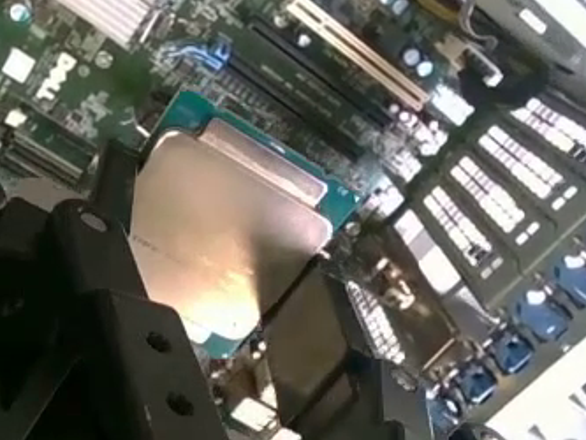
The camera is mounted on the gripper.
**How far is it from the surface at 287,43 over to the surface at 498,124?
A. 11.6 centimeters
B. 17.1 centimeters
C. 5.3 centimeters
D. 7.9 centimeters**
A

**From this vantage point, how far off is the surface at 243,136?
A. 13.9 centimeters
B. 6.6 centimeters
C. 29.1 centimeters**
A

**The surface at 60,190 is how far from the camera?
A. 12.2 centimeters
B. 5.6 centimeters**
A

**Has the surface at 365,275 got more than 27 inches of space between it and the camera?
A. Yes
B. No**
B

